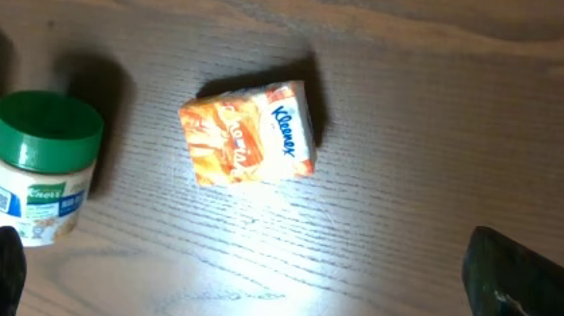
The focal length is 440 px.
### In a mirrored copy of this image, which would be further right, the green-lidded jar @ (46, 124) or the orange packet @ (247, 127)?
the green-lidded jar

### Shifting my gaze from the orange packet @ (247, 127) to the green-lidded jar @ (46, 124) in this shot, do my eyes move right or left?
left

